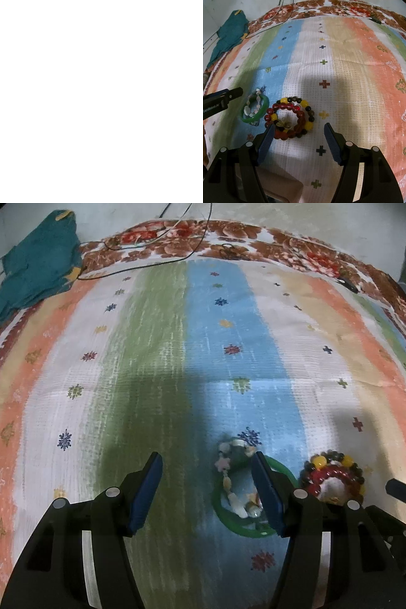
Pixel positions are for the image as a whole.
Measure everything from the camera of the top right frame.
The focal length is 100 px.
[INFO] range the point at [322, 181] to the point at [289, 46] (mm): 335
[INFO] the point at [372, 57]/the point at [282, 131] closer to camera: point at [282, 131]
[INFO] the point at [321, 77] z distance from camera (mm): 180
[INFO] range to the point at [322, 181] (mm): 104
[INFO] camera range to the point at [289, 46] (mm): 260
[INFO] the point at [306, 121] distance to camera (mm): 151
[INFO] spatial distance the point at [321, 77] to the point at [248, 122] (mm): 170
